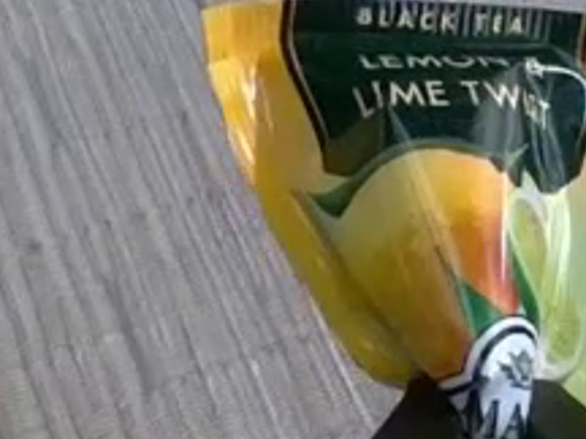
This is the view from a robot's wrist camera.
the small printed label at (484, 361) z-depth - 9.3 centimeters
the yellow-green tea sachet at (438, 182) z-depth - 9.8 centimeters
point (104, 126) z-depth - 18.6 centimeters
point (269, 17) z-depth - 10.8 centimeters
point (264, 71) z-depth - 10.8 centimeters
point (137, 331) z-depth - 16.5 centimeters
